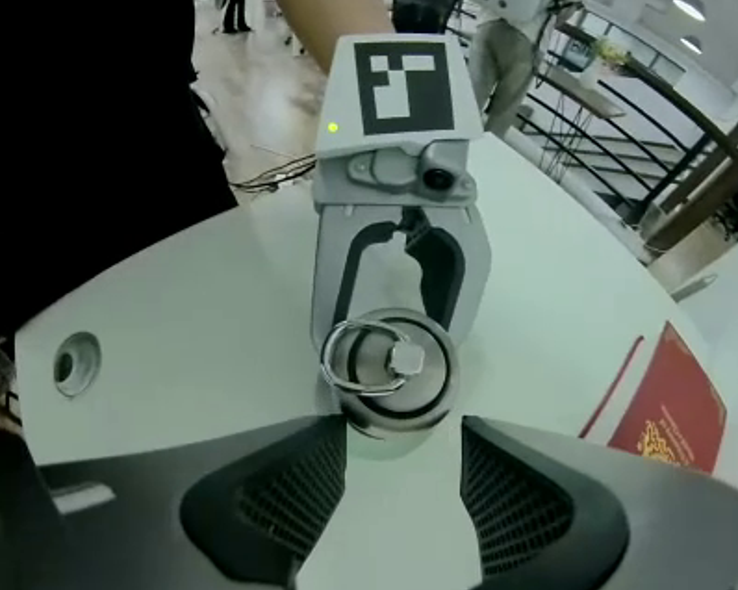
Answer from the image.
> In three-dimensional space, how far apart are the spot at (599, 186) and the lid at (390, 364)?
around 2.58 m
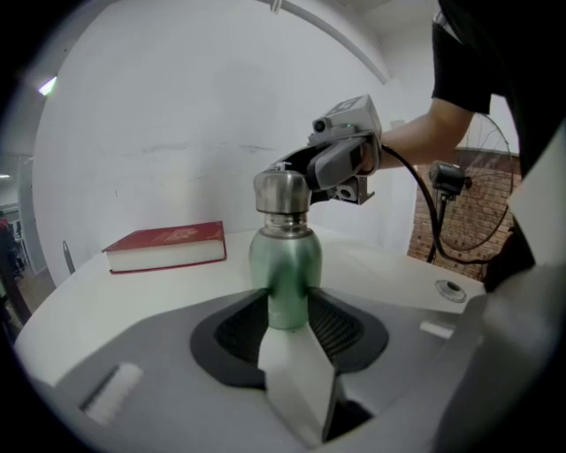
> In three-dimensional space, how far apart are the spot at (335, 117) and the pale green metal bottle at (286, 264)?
around 0.20 m
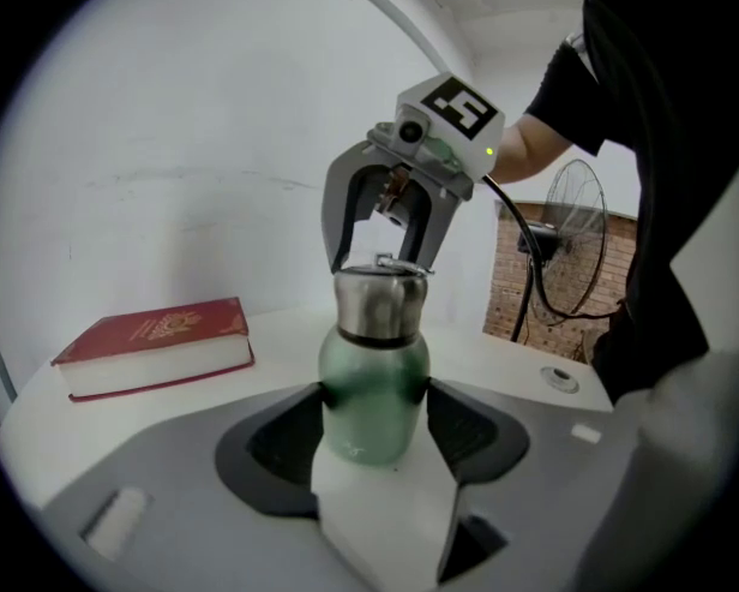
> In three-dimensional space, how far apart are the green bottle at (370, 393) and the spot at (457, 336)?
around 0.30 m
